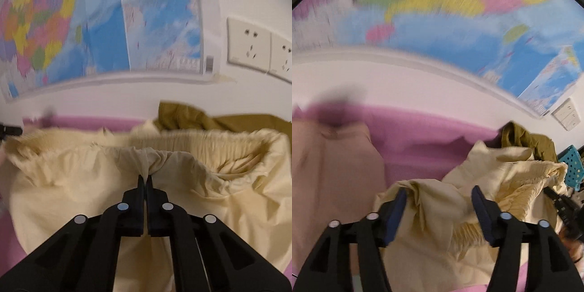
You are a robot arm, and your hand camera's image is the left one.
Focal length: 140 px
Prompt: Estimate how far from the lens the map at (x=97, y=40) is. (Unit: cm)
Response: About 20.5 cm.

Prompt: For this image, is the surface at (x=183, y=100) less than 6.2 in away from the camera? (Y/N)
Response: N.

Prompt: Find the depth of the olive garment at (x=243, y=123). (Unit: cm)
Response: About 20.5 cm.

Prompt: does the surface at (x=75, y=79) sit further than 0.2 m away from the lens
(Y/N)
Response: Y.

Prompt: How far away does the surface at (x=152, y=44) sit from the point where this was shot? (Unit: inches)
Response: About 7.6 in.

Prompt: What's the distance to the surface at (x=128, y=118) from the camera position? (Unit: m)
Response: About 0.320 m.

